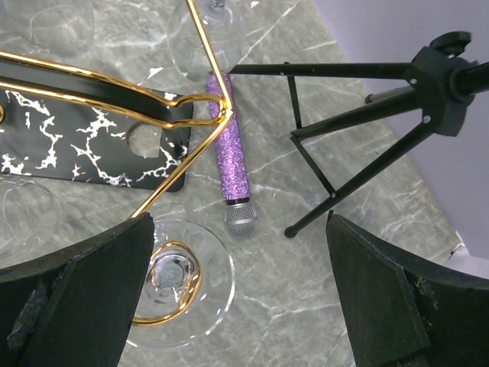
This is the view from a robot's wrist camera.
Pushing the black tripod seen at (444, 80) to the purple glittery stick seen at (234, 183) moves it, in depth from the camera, farther
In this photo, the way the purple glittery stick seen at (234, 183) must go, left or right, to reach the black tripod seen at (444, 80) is right.
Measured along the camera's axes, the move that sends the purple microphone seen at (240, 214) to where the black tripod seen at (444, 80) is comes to 6.1 inches to the right, 4.7 inches up and 8.5 inches back.
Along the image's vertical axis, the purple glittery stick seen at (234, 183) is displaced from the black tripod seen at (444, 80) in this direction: down.
